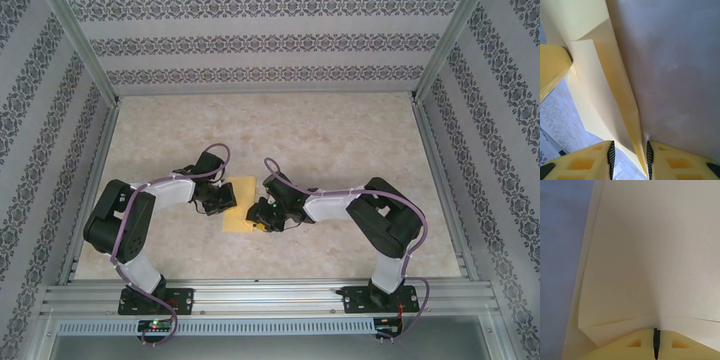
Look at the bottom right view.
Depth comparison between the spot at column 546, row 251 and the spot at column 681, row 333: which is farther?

The spot at column 681, row 333

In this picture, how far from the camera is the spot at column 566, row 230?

Approximately 0.068 metres

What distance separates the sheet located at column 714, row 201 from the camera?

Approximately 0.081 metres

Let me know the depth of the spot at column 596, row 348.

Approximately 0.088 metres

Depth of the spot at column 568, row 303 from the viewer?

Approximately 0.078 metres

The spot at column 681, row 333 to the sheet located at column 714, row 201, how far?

Approximately 0.050 metres

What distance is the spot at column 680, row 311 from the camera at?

Approximately 0.097 metres

